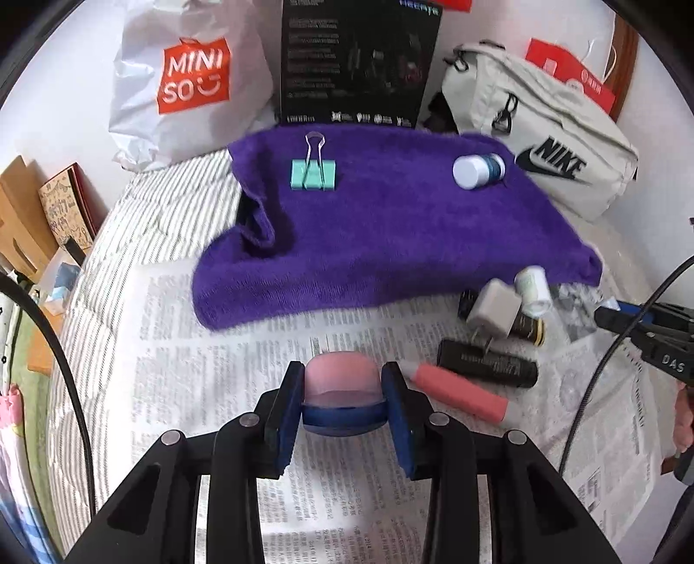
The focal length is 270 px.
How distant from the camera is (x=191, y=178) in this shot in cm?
25.4

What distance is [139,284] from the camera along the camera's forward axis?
0.167m

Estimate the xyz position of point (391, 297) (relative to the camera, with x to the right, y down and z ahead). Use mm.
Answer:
(31, -3, 173)

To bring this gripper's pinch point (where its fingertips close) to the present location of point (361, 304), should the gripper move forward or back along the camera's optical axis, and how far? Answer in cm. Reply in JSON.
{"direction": "forward", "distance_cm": 4.2}

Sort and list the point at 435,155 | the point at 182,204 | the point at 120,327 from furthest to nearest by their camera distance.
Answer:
the point at 435,155
the point at 182,204
the point at 120,327

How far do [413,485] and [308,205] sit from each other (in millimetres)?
224

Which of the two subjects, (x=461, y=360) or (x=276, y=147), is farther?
(x=276, y=147)

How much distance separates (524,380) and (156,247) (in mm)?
315

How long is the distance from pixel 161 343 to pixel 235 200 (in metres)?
0.153

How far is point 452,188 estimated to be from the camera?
262 millimetres

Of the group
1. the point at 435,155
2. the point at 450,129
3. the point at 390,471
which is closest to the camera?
the point at 390,471

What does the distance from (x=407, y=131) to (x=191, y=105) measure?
257 millimetres

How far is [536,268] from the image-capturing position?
0.176 metres

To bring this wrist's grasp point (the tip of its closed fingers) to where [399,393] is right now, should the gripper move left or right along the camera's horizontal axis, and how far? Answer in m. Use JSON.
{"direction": "right", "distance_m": 0.020}

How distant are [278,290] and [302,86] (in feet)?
1.022

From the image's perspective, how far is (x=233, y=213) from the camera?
22.3cm

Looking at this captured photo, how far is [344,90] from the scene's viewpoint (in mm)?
287

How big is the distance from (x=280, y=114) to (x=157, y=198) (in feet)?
0.685

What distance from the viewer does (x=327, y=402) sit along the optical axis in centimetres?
9.7

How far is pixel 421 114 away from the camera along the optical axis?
394 mm

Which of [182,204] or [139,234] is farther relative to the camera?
[182,204]

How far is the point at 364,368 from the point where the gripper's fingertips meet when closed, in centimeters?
2.7

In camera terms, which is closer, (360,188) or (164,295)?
(164,295)

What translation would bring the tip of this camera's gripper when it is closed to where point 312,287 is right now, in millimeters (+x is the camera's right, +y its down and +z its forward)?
(-18, -43, 26)

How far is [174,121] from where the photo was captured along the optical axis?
8.24 inches

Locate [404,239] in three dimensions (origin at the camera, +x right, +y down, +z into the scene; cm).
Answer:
(5.0, -5.0, 20.9)

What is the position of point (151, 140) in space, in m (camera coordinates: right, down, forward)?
(-0.240, -0.202, 0.222)
